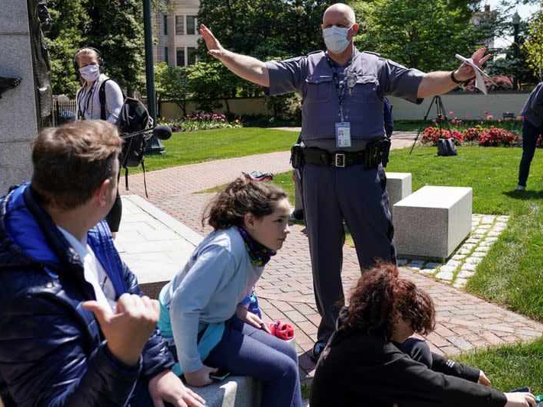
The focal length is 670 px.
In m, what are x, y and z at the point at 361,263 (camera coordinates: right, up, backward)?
(0.61, -0.41, -4.52)

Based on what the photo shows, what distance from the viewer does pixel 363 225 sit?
4.44 meters

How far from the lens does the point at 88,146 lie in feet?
6.24

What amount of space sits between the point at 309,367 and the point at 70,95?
27.0 m

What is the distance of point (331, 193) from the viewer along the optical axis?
4.51 meters

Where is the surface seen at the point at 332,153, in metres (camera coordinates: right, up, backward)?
(0.41, 0.33, -4.45)

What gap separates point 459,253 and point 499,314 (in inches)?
85.3

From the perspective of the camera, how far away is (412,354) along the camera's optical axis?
121 inches

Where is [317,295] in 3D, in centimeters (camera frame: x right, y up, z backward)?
(32, -65, -467)

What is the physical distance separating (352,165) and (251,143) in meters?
18.8

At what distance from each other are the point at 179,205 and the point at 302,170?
21.6 feet

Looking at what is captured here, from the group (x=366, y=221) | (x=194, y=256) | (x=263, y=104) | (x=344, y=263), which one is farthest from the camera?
(x=263, y=104)

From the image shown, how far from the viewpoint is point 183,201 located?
11443 millimetres

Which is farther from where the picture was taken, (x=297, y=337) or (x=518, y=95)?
(x=518, y=95)

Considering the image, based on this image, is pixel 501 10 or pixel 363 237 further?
pixel 501 10

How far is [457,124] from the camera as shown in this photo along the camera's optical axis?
24.3 m

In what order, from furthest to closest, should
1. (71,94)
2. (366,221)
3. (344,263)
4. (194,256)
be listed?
(71,94) → (344,263) → (366,221) → (194,256)

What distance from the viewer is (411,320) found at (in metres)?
2.78

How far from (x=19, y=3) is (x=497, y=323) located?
14.3 ft

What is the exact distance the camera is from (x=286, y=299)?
5866mm

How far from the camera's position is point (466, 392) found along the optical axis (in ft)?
9.22

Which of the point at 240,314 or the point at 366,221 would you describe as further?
the point at 366,221

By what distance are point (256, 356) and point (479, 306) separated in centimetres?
328
